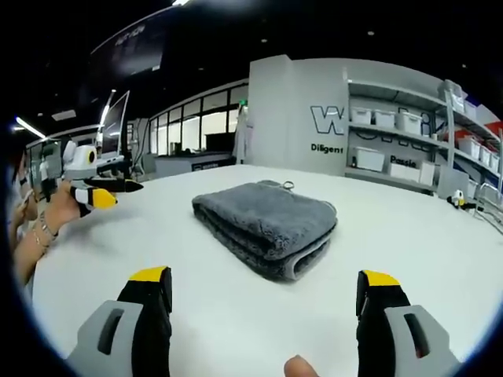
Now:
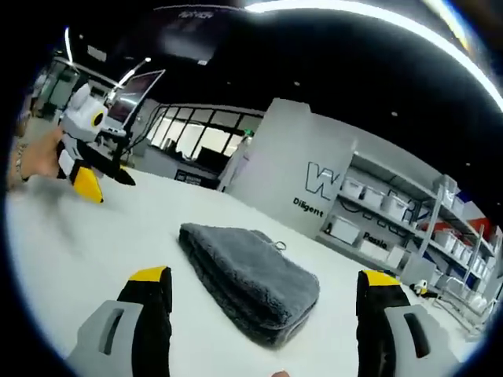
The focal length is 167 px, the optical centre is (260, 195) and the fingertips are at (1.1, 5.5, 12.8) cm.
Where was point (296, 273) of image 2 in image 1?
[303, 204]
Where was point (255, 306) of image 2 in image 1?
[256, 240]
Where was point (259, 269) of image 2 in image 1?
[262, 208]
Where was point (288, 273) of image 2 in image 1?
[295, 205]
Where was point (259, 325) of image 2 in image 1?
[264, 258]
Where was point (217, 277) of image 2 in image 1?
[226, 228]
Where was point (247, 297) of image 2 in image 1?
[249, 234]
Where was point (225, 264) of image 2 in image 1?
[226, 213]
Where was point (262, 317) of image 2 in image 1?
[265, 249]
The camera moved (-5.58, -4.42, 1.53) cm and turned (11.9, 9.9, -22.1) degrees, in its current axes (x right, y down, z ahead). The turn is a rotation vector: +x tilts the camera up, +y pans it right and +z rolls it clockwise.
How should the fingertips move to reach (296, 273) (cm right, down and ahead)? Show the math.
Same point in image 1: (303, 204)
Lens distortion: too large to triangulate
Depth ≈ 25.3 cm
Right of the camera ≈ 6.1 cm
Down from the camera ≈ 13.2 cm
From the fingertips = (right, down, depth) − fingertips = (6.1, 13.2, 25.3) − (1.1, 5.5, 12.8) = (5.0, 7.7, 12.5) cm
Between the fingers? no
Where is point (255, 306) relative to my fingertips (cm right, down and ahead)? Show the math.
Same point in image 1: (256, 240)
Lens distortion: large, but it mostly cancels out here
With the camera's turn undone = (256, 240) rotated by (-11.9, -9.9, 22.1) degrees = (200, 270)
Parallax in x = 200 − 255 = -55 px
Pixels from centre = 200 − 260 = -60 px
Depth = (focal length × move right − pixels from centre × move ahead) / parallax = (167 × (-5.58) − (-60) × 1.53) / (-55) = (-931.86 − (-91.8)) / (-55) = -840.06 / (-55) = 15.3 cm
Right of the camera ≈ -0.6 cm
Down from the camera ≈ 12.3 cm
From the fingertips = (right, down, depth) − fingertips = (-0.6, 12.3, 15.3) − (1.1, 5.5, 12.8) = (-1.7, 6.8, 2.5) cm
Between the fingers? no
